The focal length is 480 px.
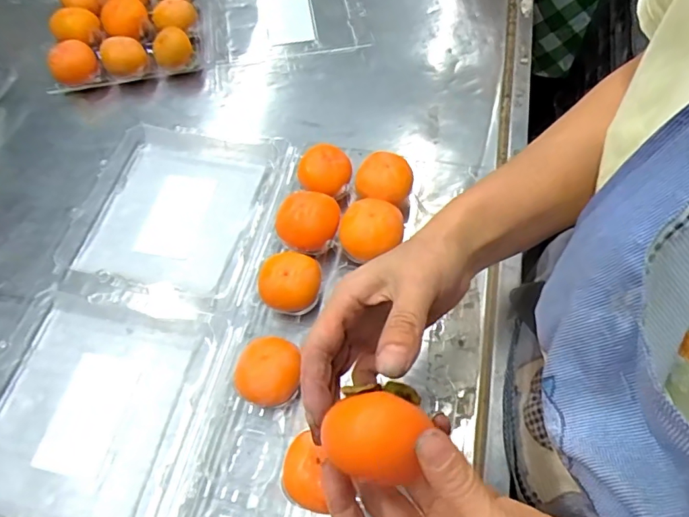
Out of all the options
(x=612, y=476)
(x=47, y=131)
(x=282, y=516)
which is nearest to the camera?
(x=612, y=476)

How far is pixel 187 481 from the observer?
39.0cm

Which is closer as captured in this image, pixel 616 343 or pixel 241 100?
pixel 616 343

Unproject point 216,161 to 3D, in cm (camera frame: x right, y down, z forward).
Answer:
(-14.3, -10.8, 54.3)

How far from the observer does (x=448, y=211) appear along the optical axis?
0.311 meters

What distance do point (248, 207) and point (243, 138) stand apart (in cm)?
8.3

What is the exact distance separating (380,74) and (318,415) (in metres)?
0.475

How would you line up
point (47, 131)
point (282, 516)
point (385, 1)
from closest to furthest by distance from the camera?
point (282, 516)
point (47, 131)
point (385, 1)

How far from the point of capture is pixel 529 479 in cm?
32.2

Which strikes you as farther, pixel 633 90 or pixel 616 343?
pixel 633 90

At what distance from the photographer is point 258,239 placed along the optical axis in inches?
19.27

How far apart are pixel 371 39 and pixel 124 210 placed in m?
0.362

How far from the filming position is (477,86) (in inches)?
23.00

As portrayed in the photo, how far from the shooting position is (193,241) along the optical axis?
0.500 metres

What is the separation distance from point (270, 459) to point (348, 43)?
0.484 metres

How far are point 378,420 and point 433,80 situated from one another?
1.587ft

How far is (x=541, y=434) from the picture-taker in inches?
12.12

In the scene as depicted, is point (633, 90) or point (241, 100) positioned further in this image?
point (241, 100)

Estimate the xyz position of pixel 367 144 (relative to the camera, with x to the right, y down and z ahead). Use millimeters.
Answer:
(26, -128, 544)

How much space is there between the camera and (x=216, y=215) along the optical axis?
0.516 metres

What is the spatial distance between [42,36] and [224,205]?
1.620ft

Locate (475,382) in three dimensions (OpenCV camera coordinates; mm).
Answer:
(112, 106, 414)

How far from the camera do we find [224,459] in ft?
1.304
